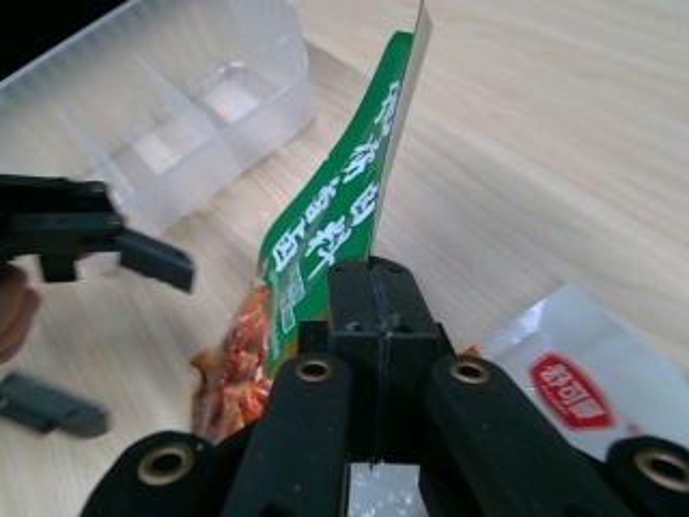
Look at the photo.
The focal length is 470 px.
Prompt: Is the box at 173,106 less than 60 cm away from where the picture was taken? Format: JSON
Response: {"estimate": true}

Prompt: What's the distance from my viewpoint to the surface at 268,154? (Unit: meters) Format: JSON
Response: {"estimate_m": 0.364}

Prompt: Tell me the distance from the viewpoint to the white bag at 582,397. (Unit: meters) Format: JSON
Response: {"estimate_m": 0.198}

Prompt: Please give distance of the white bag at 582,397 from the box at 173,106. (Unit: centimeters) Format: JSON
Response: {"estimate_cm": 36.9}

